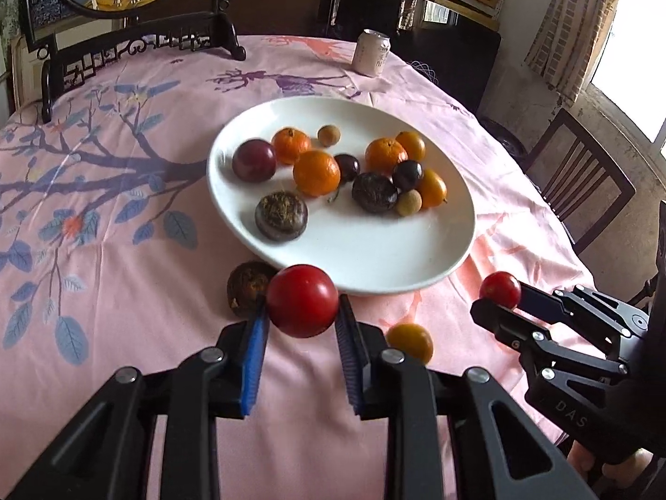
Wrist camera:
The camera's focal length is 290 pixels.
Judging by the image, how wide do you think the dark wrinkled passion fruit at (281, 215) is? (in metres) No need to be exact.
approximately 0.04 m

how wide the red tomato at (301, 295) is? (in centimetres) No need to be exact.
approximately 3 cm

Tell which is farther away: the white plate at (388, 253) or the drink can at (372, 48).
the drink can

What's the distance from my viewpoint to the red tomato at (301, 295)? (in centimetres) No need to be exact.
approximately 10 cm

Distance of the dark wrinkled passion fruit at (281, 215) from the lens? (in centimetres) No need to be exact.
approximately 21 cm

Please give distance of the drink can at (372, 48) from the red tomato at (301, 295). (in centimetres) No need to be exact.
approximately 53 cm

